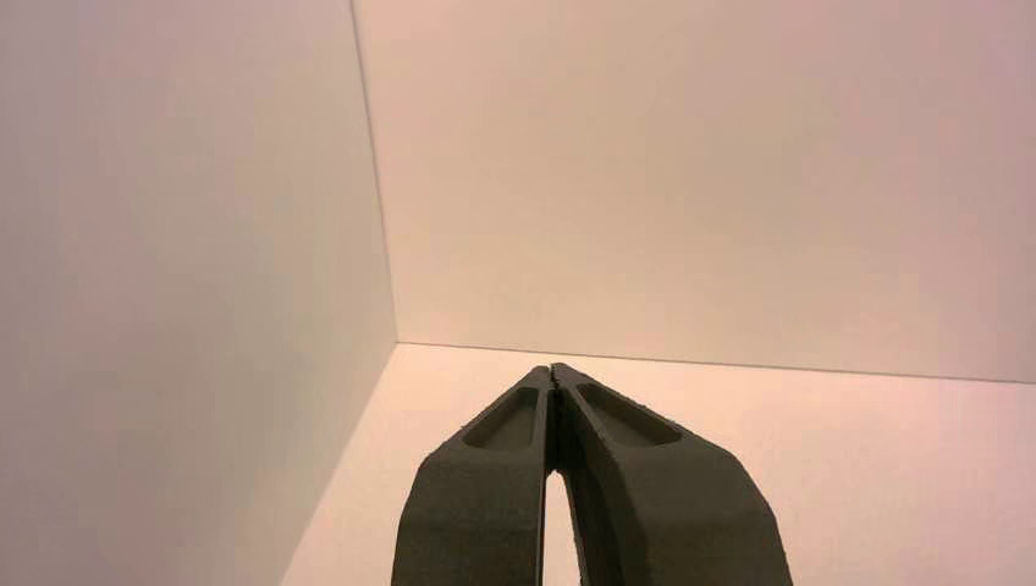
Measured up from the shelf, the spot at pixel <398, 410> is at 0.000 metres.
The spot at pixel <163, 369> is 0.257 metres above the shelf.
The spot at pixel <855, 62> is 0.373 metres above the shelf.
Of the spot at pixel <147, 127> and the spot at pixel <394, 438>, the spot at pixel <147, 127> is higher.
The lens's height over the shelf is 0.488 metres.
